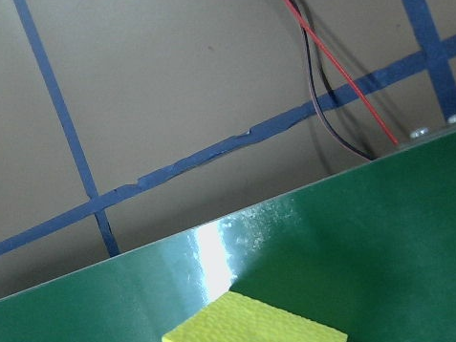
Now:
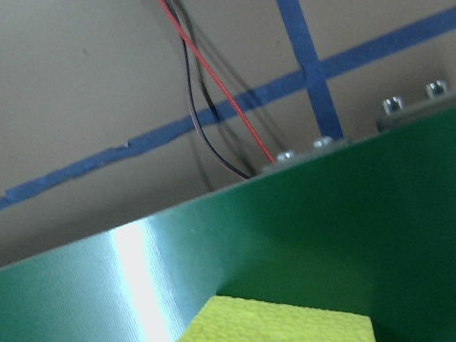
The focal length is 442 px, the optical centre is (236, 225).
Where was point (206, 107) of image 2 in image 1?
[324, 93]
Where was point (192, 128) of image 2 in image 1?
[313, 113]
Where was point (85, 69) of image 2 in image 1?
[210, 64]
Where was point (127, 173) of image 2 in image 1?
[249, 159]
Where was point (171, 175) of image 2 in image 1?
[291, 159]
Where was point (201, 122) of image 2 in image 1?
[322, 107]
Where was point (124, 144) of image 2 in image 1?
[246, 132]
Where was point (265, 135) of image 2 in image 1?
[384, 117]
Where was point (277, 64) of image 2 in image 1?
[398, 47]
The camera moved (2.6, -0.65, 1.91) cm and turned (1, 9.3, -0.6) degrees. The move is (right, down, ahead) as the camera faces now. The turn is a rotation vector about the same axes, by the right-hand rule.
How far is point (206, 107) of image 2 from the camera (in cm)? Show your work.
Match in image 1: (324, 93)
Lens distortion: small
With the camera's turn undone = (324, 93) rotated by (-1, -9.3, 0.6) degrees = (252, 104)
Shift in x = 252 - 206 = 46 px
Pixels from centre = 252 - 236 = 16 px
Depth = (focal length * move right - pixels from centre * move ahead) / shift = (442 * 2.6 - 16 * 1.91) / 46 = (1149.2 - 30.56) / 46 = 1118.64 / 46 = 24.3 cm
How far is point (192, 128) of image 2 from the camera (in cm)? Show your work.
Match in image 1: (313, 113)
Lens distortion: small
With the camera's turn undone = (313, 113) rotated by (-1, -9.3, 0.6) degrees = (241, 123)
Shift in x = 241 - 192 = 49 px
Pixels from centre = 241 - 236 = 5 px
Depth = (focal length * move right - pixels from centre * move ahead) / shift = (442 * 2.6 - 5 * 1.91) / 49 = (1149.2 - 9.55) / 49 = 1139.65 / 49 = 23.3 cm
